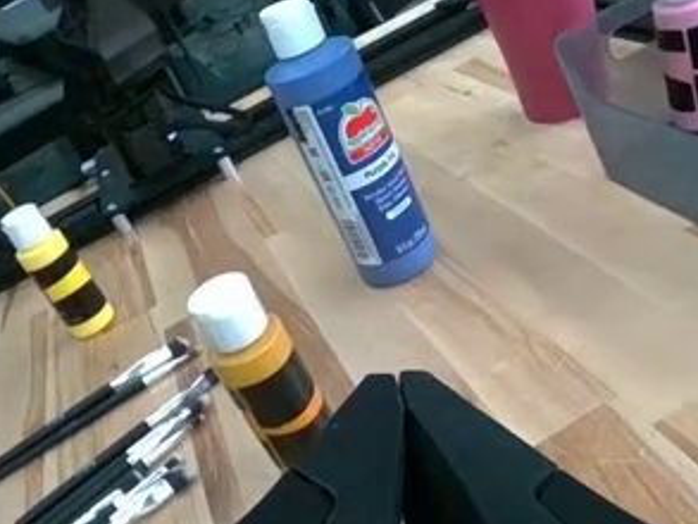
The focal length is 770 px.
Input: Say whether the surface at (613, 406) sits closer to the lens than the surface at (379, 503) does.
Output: no
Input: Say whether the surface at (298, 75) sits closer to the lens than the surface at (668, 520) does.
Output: no
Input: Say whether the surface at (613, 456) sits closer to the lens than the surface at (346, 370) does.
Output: yes
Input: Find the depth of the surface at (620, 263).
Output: approximately 38.7 centimeters
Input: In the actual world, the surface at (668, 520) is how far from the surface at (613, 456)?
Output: approximately 3.5 centimeters
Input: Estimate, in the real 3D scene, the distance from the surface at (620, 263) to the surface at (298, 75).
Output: approximately 18.6 centimeters
